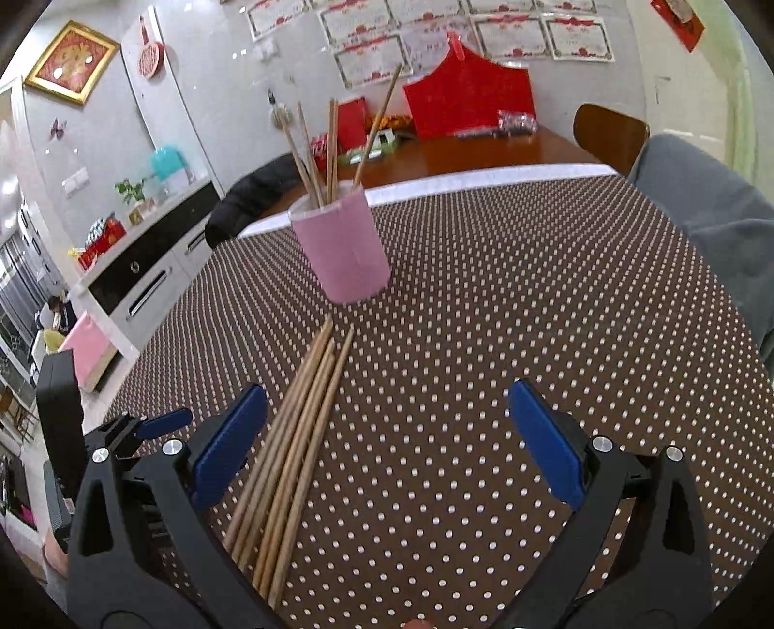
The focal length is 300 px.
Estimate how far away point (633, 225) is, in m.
0.28
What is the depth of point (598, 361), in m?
0.18
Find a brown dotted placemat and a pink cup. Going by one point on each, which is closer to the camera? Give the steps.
Brown dotted placemat: pixel (568, 285), depth ≈ 24.5 cm
Pink cup: pixel (339, 241), depth ≈ 27.6 cm
Depths: 24.5 < 27.6
Closer to the camera: brown dotted placemat
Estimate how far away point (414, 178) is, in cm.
57.7
